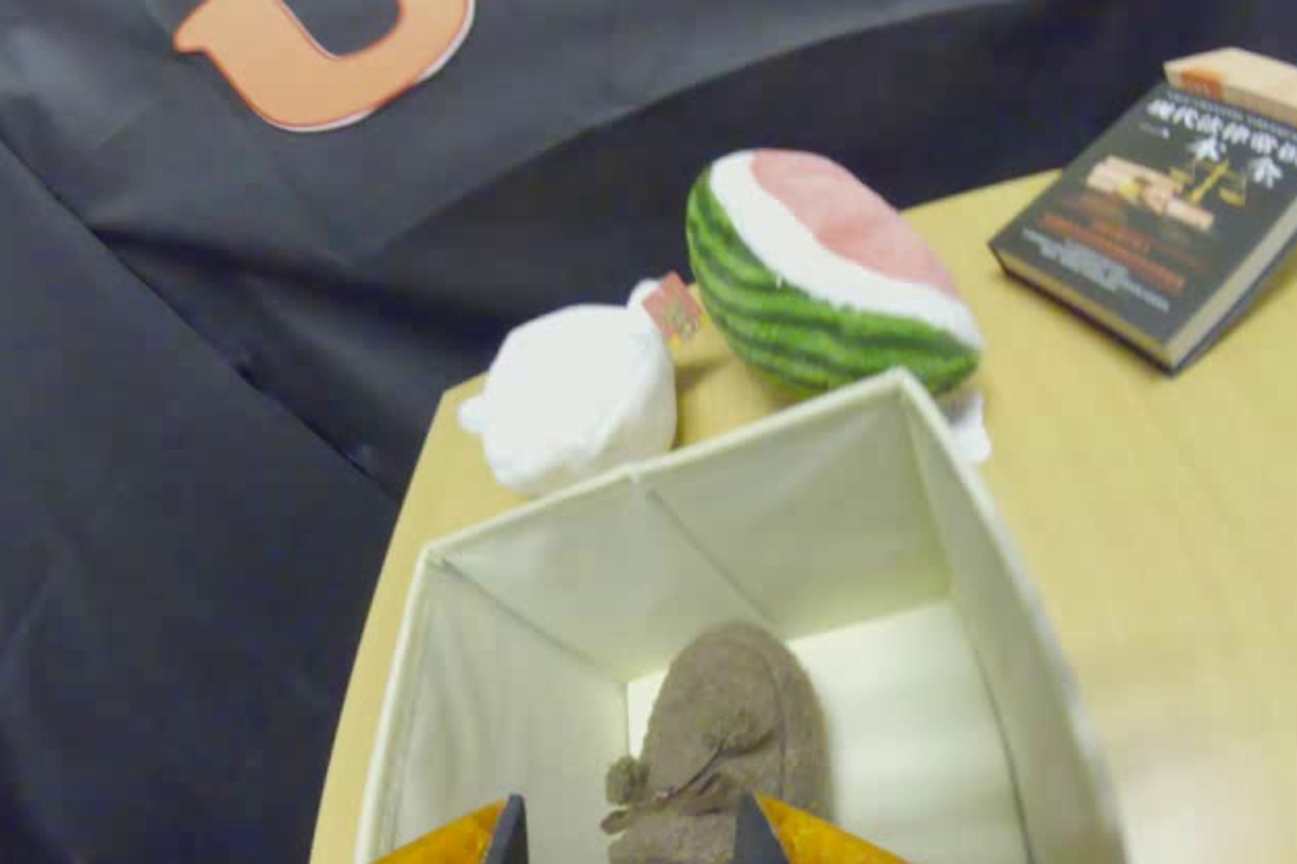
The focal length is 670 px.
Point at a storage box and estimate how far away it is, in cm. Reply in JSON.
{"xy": [808, 527], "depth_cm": 25.6}
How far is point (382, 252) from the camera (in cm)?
66.7
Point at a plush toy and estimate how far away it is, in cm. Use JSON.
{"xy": [569, 413], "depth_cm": 40.9}
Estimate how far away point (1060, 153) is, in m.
0.53
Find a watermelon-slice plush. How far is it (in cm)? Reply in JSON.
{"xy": [827, 288], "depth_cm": 32.4}
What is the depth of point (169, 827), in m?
0.59
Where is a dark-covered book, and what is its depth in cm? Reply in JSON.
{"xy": [1114, 221], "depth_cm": 32.8}
